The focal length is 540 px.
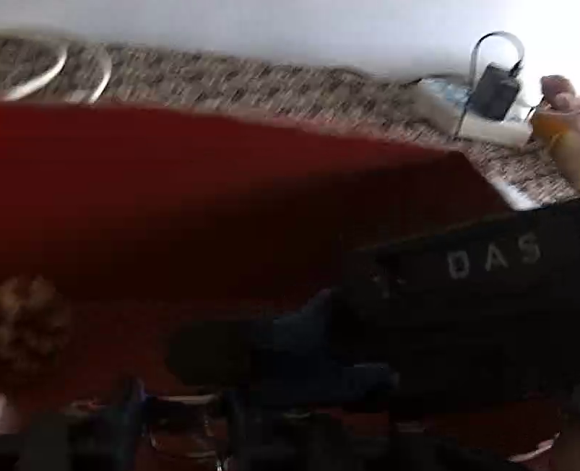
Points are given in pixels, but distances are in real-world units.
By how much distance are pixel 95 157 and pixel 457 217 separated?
0.201 m

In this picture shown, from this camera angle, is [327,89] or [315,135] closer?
[315,135]

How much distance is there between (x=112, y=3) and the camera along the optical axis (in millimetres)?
549

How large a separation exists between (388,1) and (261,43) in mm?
184

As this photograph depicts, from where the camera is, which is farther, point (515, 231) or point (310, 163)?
point (310, 163)

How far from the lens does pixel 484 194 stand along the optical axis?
28.7 centimetres

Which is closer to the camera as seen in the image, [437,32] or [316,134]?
[316,134]

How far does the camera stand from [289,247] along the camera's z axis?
12.20 inches

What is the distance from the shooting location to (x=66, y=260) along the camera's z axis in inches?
10.25

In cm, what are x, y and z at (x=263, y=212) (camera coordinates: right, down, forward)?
(-1.4, -1.2, 28.5)

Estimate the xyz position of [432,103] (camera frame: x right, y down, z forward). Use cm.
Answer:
(18.6, -16.8, 66.0)

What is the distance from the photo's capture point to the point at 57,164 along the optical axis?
22.4 centimetres

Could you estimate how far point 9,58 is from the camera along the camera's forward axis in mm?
477

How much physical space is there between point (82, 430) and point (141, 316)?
202 mm

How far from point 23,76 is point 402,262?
470 millimetres

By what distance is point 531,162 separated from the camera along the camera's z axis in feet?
2.248

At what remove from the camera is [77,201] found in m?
0.241

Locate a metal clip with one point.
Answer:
(184, 439)
